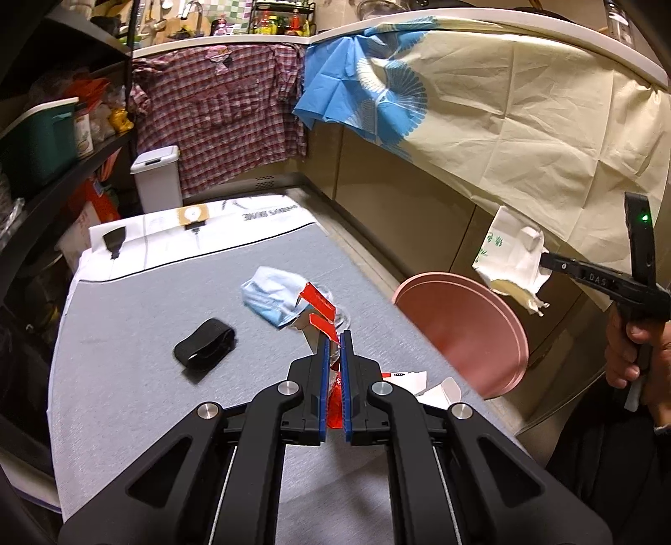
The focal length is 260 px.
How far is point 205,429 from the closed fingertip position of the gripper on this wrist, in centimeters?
8.6

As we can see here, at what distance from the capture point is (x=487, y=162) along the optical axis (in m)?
0.39

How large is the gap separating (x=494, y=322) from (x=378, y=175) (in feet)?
1.85

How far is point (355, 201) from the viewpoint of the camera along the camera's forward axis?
3.044 feet

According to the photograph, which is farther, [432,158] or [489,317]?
[432,158]

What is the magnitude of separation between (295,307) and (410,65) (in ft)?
1.93

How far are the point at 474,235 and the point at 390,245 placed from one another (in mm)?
328

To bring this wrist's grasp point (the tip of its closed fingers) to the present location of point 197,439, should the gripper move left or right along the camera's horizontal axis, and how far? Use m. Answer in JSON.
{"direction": "left", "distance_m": 0.034}

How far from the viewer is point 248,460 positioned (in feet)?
0.14

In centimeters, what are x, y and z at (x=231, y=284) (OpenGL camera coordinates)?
(-13.8, -1.5, -32.3)

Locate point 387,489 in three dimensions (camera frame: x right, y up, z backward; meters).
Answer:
(0.043, -0.179, -0.156)

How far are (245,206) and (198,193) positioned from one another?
0.84 metres

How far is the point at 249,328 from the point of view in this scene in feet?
0.90

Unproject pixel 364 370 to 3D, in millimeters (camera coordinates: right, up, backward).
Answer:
(10, -35, -88)

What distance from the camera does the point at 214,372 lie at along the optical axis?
0.23 m

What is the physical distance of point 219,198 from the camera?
117.2 centimetres

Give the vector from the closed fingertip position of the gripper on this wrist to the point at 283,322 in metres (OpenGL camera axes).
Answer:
(-0.058, -0.020, -0.151)

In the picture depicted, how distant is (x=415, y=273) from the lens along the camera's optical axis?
0.75m

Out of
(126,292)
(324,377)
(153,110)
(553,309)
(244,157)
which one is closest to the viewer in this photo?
(324,377)

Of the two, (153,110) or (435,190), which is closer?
(435,190)

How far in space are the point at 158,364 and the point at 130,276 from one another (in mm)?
177

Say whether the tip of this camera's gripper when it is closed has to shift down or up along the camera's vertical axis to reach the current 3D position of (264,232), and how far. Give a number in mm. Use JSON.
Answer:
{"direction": "up", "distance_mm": 104}

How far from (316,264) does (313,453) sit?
248mm

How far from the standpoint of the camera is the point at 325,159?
3.397ft

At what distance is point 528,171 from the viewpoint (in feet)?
1.07

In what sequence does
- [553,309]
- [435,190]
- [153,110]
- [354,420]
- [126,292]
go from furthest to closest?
[153,110] → [435,190] → [553,309] → [126,292] → [354,420]
